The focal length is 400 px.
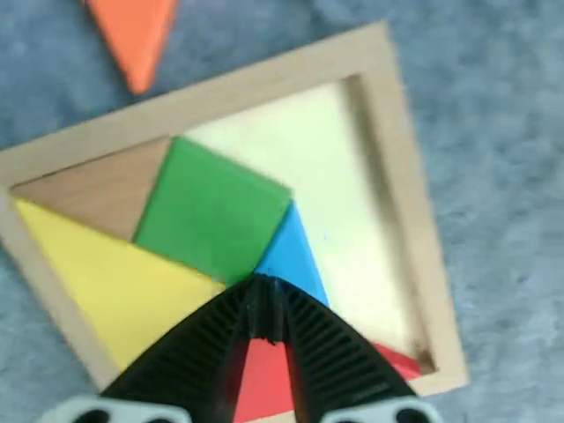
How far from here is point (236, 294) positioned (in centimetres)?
10.9

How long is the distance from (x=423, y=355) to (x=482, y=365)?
2.5 centimetres

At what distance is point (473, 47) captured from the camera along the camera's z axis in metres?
0.104

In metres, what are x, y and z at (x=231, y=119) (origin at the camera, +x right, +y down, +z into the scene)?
(-0.016, -0.025, 0.107)

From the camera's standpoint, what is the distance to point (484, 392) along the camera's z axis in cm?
14.9

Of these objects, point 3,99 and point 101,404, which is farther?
point 3,99

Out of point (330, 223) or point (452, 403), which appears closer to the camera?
point (330, 223)

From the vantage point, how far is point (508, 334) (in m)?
0.139

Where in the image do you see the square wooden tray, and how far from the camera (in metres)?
(221, 84), 0.098 metres

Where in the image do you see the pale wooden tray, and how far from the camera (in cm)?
(401, 150), 10.6 cm

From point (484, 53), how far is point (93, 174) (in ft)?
0.352

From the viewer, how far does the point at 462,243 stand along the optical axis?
0.125 metres

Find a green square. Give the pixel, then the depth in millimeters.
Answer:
(212, 212), 109 millimeters

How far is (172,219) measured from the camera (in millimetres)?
110

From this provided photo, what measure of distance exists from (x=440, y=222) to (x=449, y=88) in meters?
0.039

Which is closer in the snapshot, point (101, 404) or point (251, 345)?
point (101, 404)

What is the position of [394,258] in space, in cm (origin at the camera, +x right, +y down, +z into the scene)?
(3.2, 1.5, 12.4)

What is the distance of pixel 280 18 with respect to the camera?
10.0cm

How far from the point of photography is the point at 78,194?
0.108 metres

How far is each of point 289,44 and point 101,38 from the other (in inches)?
1.87
